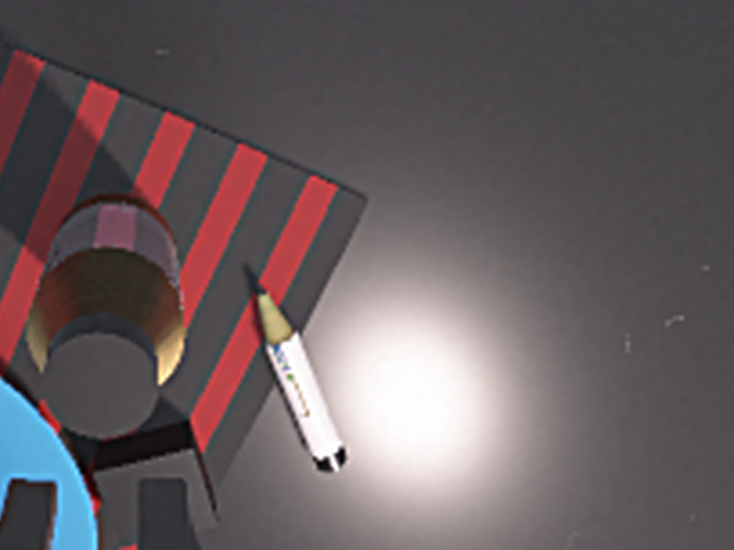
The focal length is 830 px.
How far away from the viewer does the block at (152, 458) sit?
The block at (152, 458) sits about 30.8 centimeters away.

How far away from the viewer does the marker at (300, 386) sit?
The marker at (300, 386) sits about 32.3 centimeters away.

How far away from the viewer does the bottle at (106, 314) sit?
The bottle at (106, 314) sits about 20.6 centimeters away.

